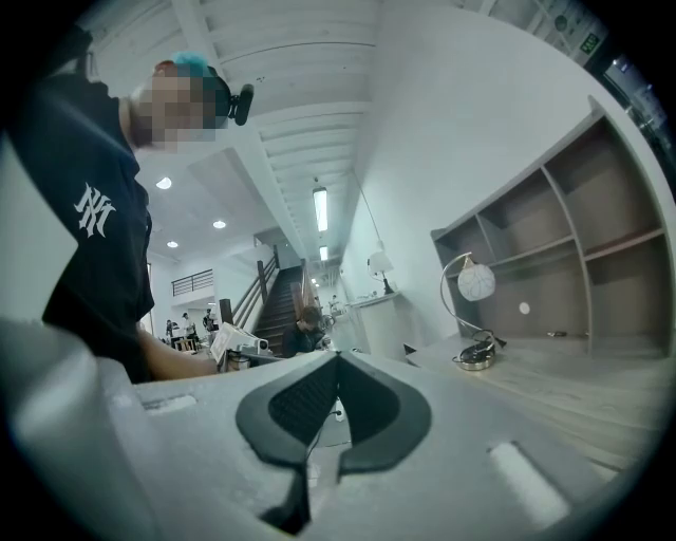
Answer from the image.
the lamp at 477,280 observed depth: 415 mm.
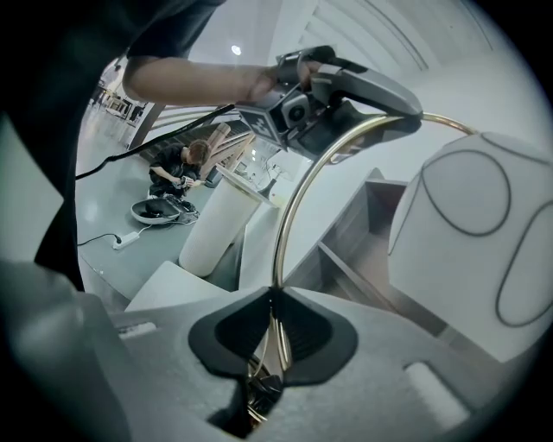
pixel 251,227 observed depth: 1873 mm.
